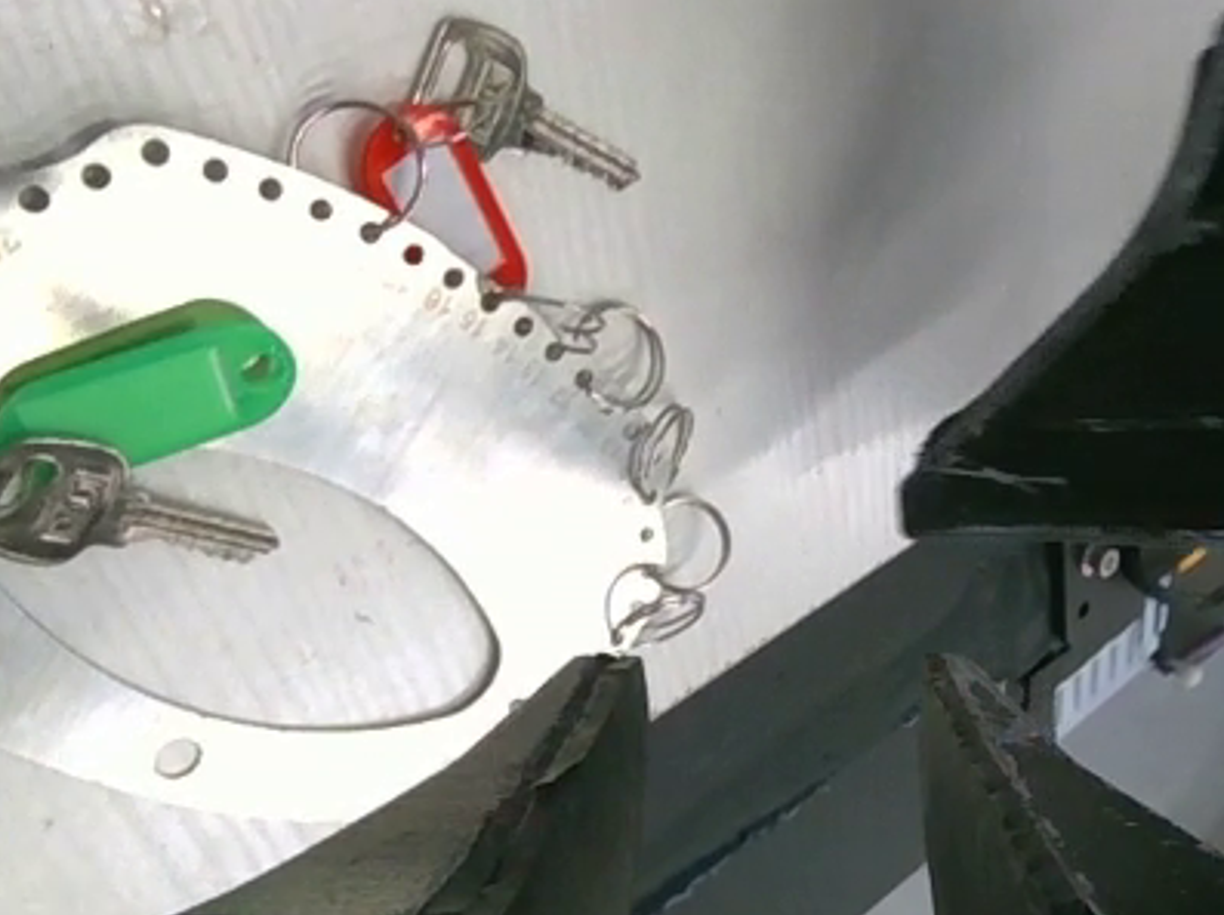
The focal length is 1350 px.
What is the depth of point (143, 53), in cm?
21.4
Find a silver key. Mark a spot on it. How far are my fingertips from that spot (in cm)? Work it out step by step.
Where the fingertips would meet: at (776, 679), depth ≈ 14.9 cm
Silver key: at (507, 118), depth ≈ 26.1 cm
Forward = object depth - fingertip depth = 26.1 - 14.9 = 11.2 cm
Right of the fingertips ≈ -5.4 cm
Down from the fingertips ≈ -9.6 cm
Total distance = sqrt(forward^2 + right^2 + down^2) = sqrt(11.2^2 + (-5.4)^2 + (-9.6)^2) = 15.7 cm
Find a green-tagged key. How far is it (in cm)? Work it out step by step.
Location: (180, 380)
Edges: (117, 331), (162, 458)
Size in the image = sqrt((162 - 117)^2 + (458 - 331)^2) = 135 px
Real size ≈ 2.3 cm
Depth = focal length * real size / size in the image = 1350 * 2.3 / 135 = 23.0 cm
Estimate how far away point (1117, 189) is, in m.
0.409
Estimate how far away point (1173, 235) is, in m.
0.259
